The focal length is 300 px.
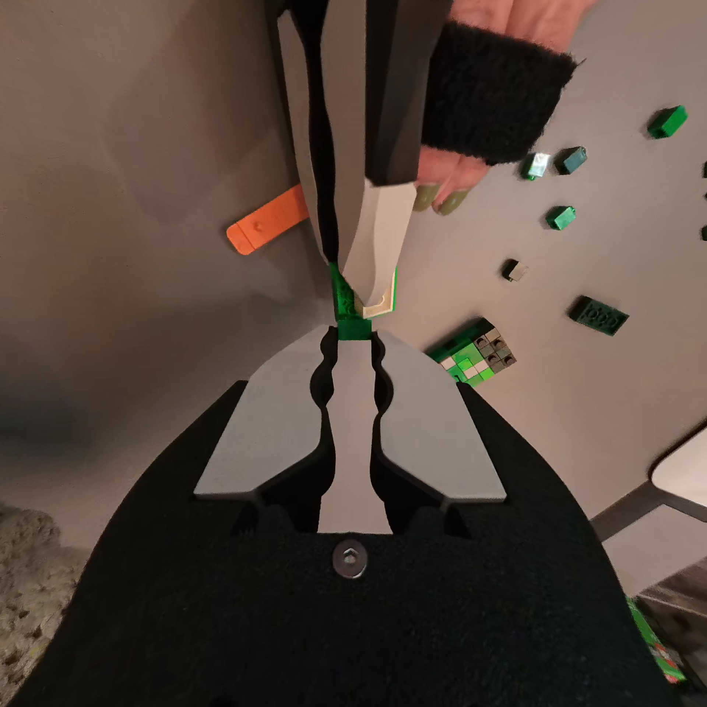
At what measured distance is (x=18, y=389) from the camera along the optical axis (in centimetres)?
20.8

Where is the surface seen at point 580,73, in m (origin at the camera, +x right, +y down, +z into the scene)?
(0.108, -0.133, 0.141)

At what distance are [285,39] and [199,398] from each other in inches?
8.07

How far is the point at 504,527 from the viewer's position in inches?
2.26

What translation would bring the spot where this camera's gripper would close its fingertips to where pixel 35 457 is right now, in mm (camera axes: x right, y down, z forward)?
(-255, 93, 95)

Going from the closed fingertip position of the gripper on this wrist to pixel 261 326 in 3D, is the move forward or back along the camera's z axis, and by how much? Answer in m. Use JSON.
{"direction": "forward", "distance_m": 0.051}

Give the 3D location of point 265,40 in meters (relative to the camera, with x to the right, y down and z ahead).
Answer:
(-0.039, -0.138, 0.131)

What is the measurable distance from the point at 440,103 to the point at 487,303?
0.141 metres

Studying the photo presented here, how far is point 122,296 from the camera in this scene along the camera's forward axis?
0.181m

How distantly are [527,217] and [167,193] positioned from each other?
199 mm

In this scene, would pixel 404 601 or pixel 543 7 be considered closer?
pixel 404 601

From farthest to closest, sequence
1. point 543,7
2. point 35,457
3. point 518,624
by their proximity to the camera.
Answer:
point 35,457, point 543,7, point 518,624

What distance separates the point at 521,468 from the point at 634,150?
19.4cm

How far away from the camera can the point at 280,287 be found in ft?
0.601

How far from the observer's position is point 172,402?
21.9cm

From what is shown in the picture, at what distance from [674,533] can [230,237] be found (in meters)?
0.526

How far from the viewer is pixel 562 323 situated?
203mm

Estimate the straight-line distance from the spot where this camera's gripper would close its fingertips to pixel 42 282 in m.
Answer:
0.189

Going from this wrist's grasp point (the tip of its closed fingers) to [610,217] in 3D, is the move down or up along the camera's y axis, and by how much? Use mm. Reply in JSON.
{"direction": "up", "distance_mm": 69}

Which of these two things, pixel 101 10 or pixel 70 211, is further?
pixel 70 211

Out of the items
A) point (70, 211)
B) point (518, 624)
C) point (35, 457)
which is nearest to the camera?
point (518, 624)

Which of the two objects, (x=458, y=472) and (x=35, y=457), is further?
(x=35, y=457)

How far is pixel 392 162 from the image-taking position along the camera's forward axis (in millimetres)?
75

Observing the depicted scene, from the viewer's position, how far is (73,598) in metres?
0.048

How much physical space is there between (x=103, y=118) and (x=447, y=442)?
0.679ft

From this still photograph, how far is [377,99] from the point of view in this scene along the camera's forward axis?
6.4 centimetres

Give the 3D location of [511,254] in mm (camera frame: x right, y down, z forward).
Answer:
(96, -60, 180)
